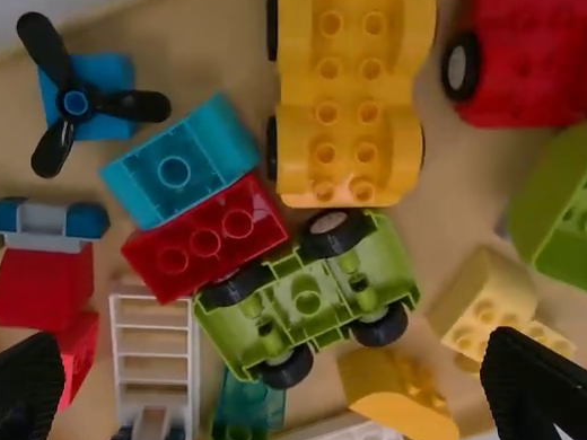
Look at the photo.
forward reach from fingertips to the red brick seen at (x=204, y=239) (inches): 3
fingertip distance (the teal brick seen at (x=178, y=161)) (inches): 4
the light yellow block seen at (x=489, y=305) left/right of gripper: right
sideways move to the red brick seen at (x=204, y=239) (inches; positive means right): -1
the upturned green chassis seen at (x=307, y=302) left or right of hand: right
remaining end effector advance to the upturned green chassis seen at (x=307, y=302) (inches): 4
